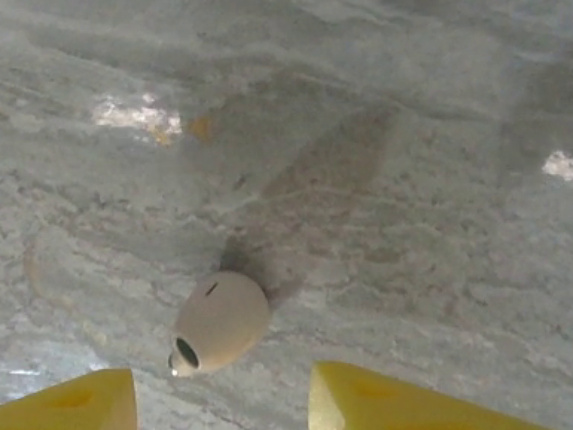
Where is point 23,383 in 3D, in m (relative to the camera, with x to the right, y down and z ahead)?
(-0.066, 0.042, 0.142)

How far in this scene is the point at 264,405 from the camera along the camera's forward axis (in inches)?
5.07

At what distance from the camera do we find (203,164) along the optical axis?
0.318 ft

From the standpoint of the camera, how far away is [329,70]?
85 millimetres

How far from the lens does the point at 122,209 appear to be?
105 mm

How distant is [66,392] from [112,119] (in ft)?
0.143

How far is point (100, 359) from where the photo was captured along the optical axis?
0.430ft

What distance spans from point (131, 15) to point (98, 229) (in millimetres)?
43

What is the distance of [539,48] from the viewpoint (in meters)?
0.079

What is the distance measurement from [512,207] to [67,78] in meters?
0.073

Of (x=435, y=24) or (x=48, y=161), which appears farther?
(x=48, y=161)

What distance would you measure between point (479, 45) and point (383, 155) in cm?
2.1

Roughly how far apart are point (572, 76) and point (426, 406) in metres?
0.047

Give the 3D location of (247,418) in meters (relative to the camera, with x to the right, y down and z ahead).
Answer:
(-0.009, 0.045, 0.132)

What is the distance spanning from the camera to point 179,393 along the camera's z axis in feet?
0.434

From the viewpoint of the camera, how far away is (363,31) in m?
0.081

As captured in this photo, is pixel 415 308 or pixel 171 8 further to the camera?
pixel 415 308

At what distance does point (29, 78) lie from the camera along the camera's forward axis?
9.3 cm

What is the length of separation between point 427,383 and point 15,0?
0.100m

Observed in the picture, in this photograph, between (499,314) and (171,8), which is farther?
(499,314)

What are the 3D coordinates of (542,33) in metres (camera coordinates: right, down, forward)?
(0.033, -0.024, 0.078)
